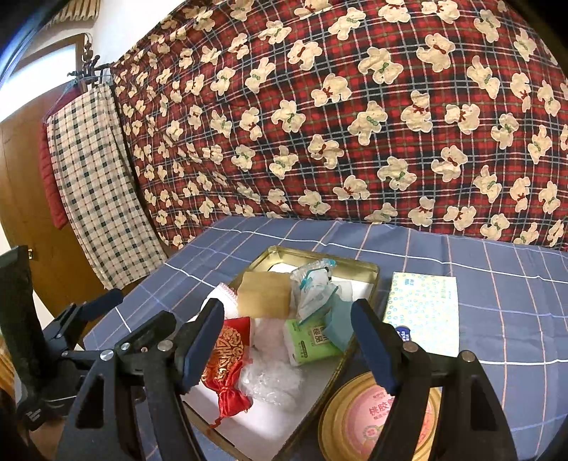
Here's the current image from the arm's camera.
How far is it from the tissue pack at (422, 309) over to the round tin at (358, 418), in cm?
13.4 centimetres
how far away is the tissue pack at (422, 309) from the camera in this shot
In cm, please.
19.7 centimetres
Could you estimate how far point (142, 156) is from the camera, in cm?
71.6 centimetres
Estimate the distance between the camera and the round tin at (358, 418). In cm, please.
12.7 centimetres
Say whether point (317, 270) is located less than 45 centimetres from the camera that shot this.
yes
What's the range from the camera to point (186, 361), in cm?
6.5 centimetres
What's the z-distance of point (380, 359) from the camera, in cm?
7.2 centimetres
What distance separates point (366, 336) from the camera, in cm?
8.8 centimetres
